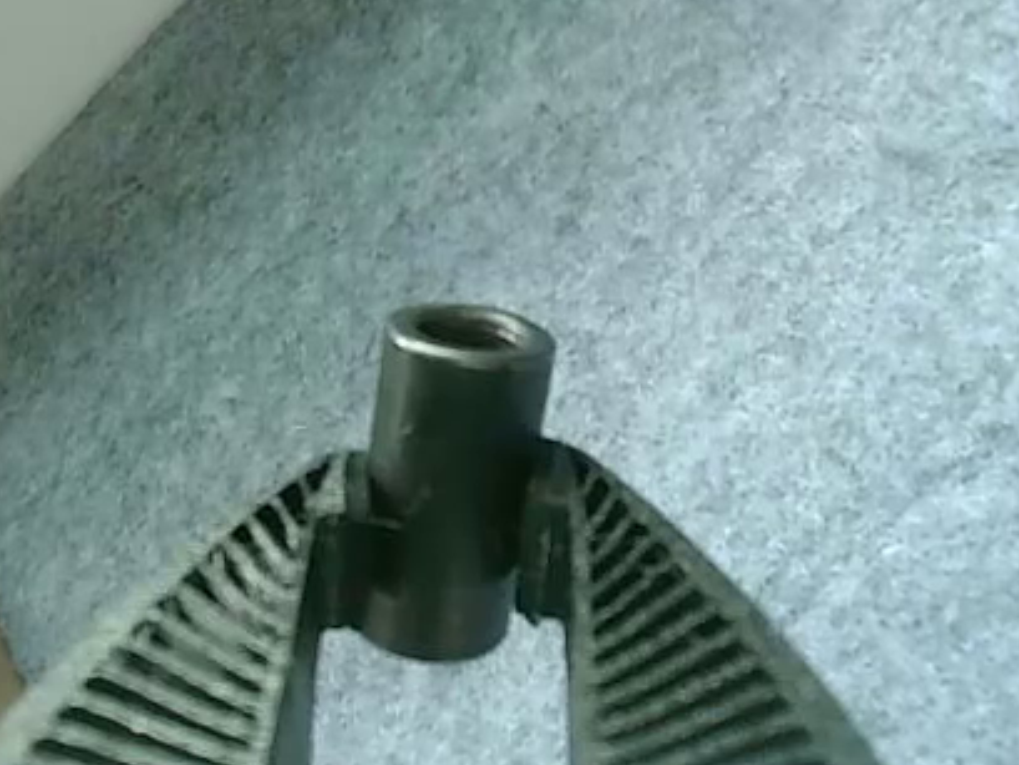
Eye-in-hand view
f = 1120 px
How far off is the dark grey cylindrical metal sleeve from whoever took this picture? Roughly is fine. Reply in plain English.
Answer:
The distance between the camera and the dark grey cylindrical metal sleeve comes out to 11 cm.
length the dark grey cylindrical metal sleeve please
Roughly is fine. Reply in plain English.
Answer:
The longest side of the dark grey cylindrical metal sleeve is approximately 4 cm.
